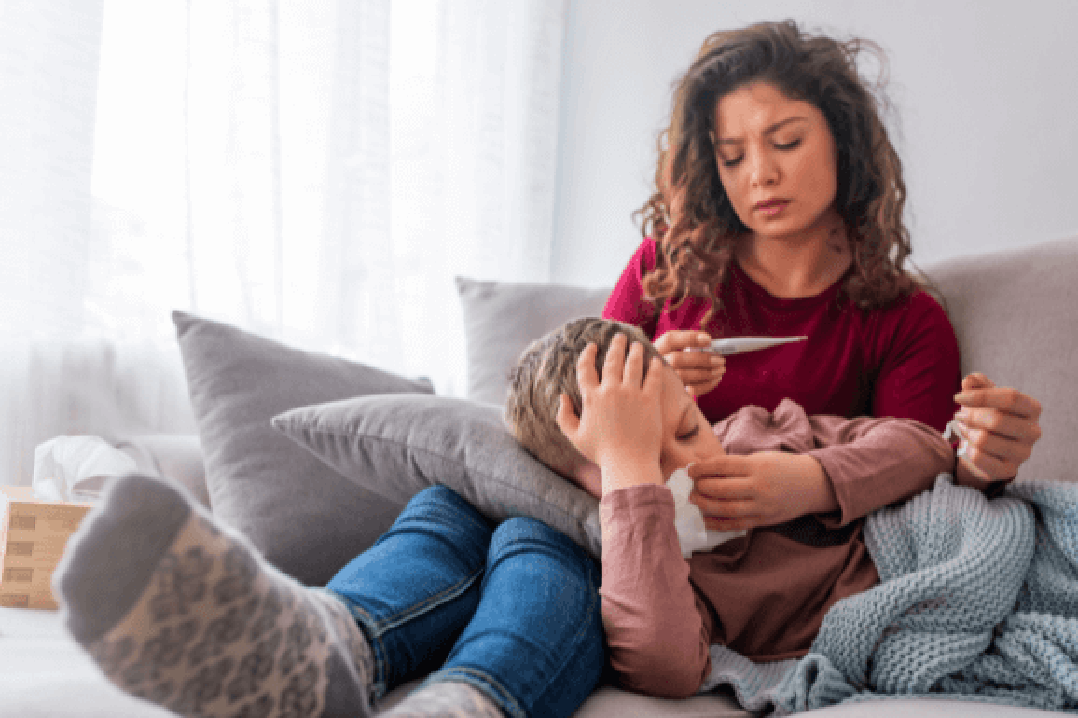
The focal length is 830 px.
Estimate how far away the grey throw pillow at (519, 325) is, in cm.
167.8
